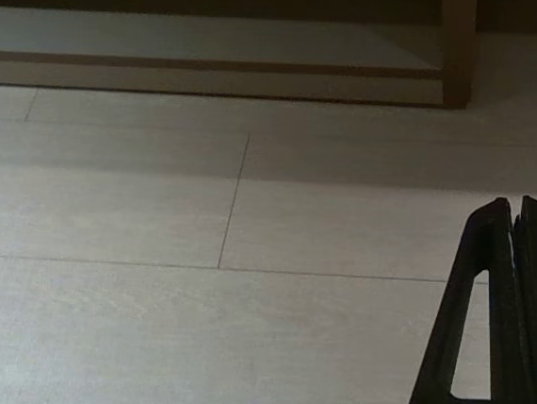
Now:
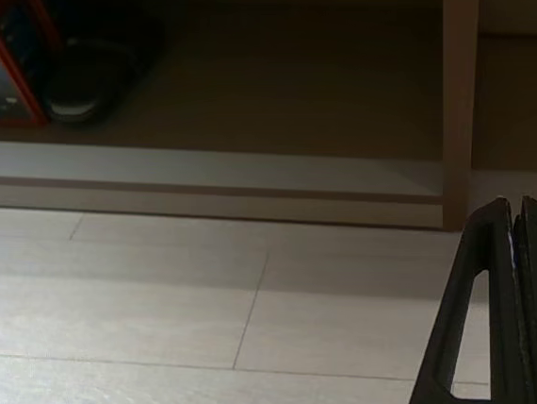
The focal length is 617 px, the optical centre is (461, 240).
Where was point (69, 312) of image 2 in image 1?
[35, 206]
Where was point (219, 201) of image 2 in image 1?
[187, 76]
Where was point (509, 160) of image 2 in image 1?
[519, 22]
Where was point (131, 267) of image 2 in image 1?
[97, 153]
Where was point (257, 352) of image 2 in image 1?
[243, 250]
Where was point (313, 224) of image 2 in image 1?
[297, 100]
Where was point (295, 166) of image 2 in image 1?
[271, 33]
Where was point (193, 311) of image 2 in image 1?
[170, 203]
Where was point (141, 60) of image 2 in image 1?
out of view
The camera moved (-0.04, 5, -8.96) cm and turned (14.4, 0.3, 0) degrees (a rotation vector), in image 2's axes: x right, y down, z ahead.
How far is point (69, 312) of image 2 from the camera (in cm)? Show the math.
Match in image 1: (35, 206)
Lens distortion: too large to triangulate
Depth by eye ≈ 84.2 cm
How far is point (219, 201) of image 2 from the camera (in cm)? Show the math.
Match in image 1: (187, 76)
Lens distortion: small
Without the rotation = (187, 76) rotated by (-14.4, -0.3, 0) degrees = (192, 235)
Parallax in y = 235 - 201 = 34 px
Pixels from centre = 235 - 240 = -5 px
Depth = (focal length × move down - pixels from centre × move ahead) / parallax = (617 × 5 - (-5) × (-8.96)) / 34 = (3085 - 44.8) / 34 = 3040.2 / 34 = 89.4 cm
